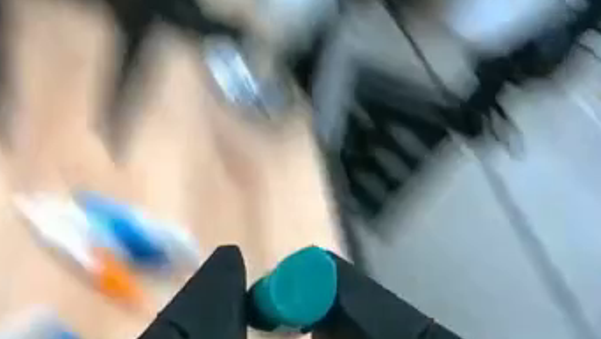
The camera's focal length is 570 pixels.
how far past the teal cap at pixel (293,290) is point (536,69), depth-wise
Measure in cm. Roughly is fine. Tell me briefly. Something like 63 centimeters.
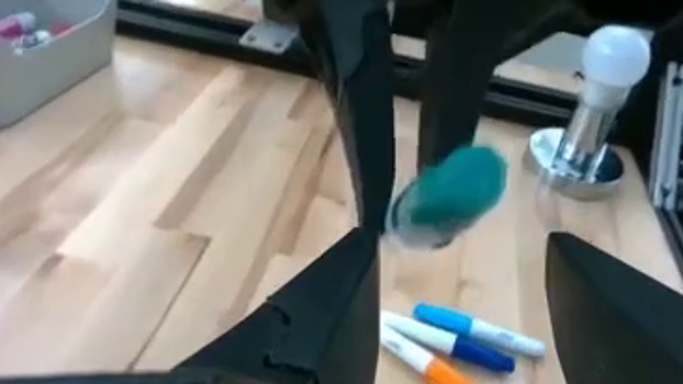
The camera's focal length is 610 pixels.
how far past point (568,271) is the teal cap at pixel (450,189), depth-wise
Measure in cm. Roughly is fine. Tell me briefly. Something like 4 centimeters.
